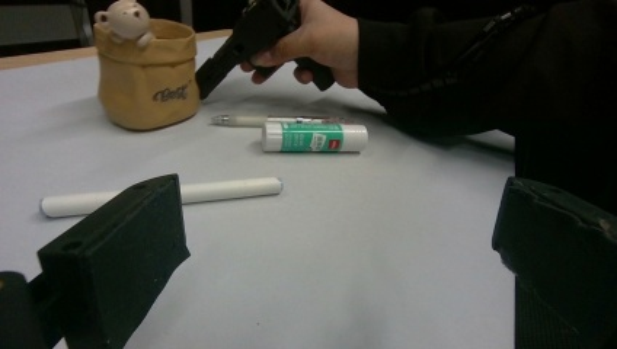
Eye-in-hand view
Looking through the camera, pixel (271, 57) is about 12.0 in away.
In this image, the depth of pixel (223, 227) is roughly 8.0 in.
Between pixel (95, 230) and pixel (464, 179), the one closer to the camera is pixel (95, 230).
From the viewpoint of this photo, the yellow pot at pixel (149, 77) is 10.2 in away.
